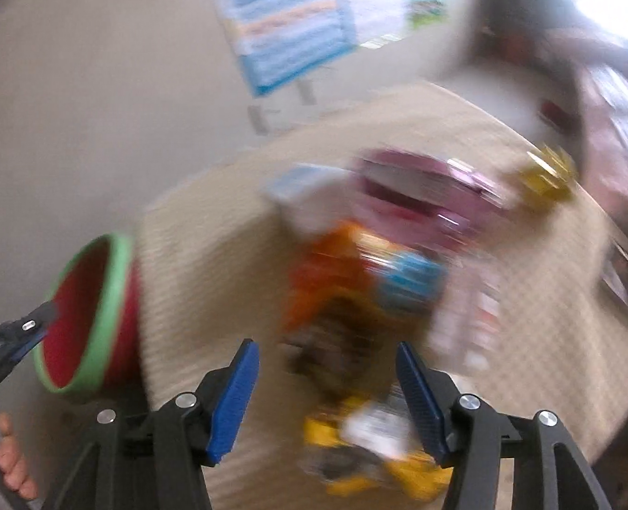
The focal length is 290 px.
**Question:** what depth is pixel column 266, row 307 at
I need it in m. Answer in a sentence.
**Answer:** I'd estimate 0.240 m.

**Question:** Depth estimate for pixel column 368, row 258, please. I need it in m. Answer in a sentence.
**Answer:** Its depth is about 0.177 m.

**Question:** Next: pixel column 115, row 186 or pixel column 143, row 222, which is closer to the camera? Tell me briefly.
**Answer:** pixel column 143, row 222

